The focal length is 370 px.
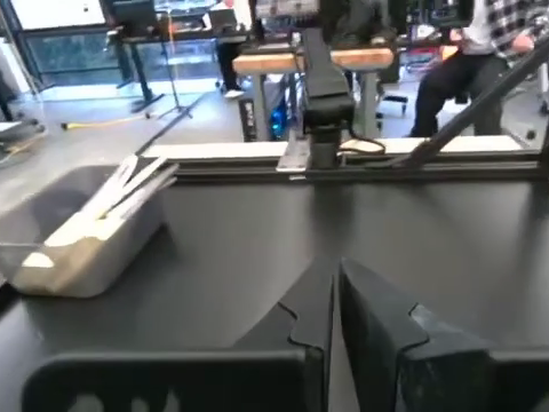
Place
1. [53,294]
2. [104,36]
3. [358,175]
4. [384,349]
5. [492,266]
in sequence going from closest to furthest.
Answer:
[384,349]
[492,266]
[53,294]
[358,175]
[104,36]

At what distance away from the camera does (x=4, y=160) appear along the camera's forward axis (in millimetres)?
3246

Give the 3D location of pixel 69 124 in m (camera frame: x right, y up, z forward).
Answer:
(-2.100, 0.839, 3.940)

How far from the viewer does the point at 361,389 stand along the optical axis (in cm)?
7.9

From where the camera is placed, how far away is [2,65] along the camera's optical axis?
12.944ft

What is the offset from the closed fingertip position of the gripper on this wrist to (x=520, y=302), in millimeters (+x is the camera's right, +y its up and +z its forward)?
(228, -76, 241)

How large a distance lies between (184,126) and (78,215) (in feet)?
10.435

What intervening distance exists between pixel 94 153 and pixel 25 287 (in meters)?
3.058

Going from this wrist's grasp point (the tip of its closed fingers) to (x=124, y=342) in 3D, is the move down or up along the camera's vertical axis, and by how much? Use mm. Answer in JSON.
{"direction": "down", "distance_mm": 116}

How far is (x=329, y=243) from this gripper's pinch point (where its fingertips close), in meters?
0.369

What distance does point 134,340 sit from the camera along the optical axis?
0.377m

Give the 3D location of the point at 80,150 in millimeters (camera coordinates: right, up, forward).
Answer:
(-1668, 479, 3310)

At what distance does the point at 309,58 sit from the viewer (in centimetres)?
57.9

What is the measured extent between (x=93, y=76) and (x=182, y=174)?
4.411 m

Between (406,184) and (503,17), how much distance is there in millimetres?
2198

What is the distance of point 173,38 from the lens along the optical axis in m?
3.606

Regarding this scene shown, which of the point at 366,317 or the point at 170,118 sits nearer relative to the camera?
the point at 366,317

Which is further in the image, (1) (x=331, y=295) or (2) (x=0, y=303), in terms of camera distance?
(2) (x=0, y=303)

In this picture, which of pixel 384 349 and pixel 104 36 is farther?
pixel 104 36

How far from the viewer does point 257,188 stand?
2.062ft

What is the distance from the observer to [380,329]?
0.066m

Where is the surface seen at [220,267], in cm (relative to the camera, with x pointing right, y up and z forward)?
(-6.5, -7.5, 45.8)

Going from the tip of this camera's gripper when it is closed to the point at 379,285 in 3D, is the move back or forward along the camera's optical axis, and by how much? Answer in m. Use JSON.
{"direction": "back", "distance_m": 0.026}

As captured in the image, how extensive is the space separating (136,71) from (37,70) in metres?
1.116

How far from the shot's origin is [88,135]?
3.668m

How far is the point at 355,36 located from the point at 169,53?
435.1 centimetres

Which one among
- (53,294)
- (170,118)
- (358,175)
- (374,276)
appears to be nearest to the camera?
(374,276)
